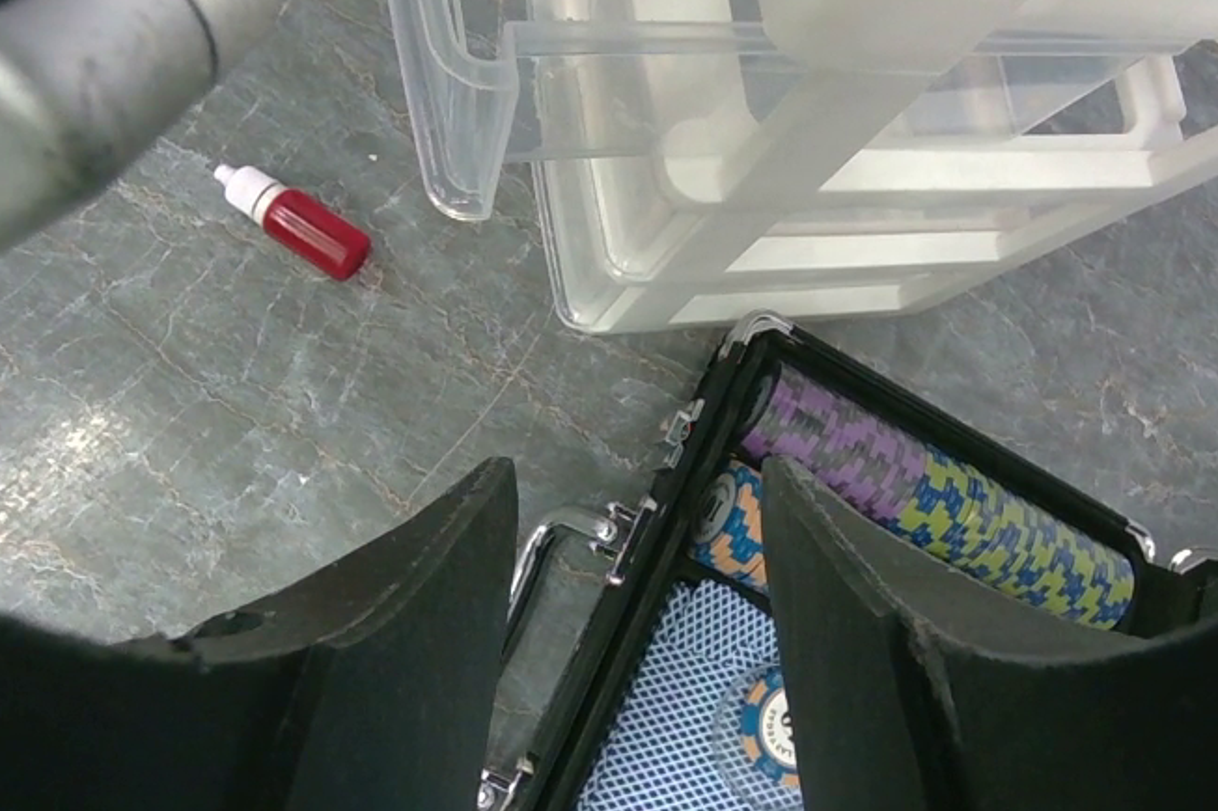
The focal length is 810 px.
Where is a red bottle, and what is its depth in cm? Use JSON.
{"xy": [291, 215], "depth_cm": 29.0}
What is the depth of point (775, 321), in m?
0.31
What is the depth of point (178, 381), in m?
0.29
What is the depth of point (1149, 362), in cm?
40.5
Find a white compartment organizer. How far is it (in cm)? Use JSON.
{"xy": [801, 116], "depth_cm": 16.1}
